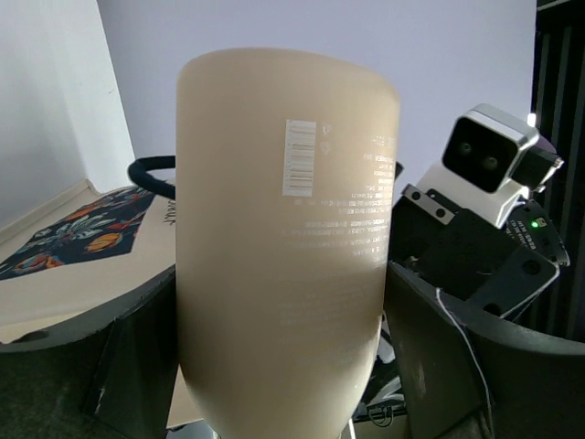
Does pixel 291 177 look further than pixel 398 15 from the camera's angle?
No

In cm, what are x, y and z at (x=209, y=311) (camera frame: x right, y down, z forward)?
(-2.6, 2.7, 10.8)

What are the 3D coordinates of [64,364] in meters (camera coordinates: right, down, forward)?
(-0.039, 0.024, 0.061)

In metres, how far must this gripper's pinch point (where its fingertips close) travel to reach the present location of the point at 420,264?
0.107

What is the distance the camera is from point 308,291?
4.32 inches

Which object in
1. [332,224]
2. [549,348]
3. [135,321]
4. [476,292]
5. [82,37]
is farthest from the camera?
[82,37]

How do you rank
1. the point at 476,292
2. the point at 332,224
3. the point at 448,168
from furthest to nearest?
the point at 448,168 > the point at 476,292 > the point at 332,224

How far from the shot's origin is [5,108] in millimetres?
370

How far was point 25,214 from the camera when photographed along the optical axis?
37.5 cm

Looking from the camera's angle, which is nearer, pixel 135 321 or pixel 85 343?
pixel 85 343

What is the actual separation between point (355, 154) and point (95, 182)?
0.547m

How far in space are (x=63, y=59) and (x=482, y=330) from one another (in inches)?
24.39

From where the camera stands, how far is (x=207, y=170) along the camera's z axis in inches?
4.11

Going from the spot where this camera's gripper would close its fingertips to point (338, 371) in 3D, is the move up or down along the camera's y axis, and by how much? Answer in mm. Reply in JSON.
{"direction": "down", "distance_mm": 32}

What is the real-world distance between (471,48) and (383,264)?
896mm

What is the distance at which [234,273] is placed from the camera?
4.15 inches

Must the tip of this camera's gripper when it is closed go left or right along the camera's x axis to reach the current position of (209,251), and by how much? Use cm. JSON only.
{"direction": "left", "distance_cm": 2.3}

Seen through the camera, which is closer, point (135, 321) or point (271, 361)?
point (135, 321)

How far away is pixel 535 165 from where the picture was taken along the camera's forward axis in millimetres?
204

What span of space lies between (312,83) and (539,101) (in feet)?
8.189

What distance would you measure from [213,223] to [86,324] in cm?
4.1

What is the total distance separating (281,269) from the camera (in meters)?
0.106

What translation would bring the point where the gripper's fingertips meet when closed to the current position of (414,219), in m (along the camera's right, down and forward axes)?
(0.086, -0.021, 0.098)

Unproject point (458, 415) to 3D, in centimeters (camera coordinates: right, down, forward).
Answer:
(3.6, 4.2, 7.7)

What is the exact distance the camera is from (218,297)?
0.107m

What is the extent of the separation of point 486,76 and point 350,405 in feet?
3.066

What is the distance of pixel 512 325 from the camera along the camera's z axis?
3.22 inches
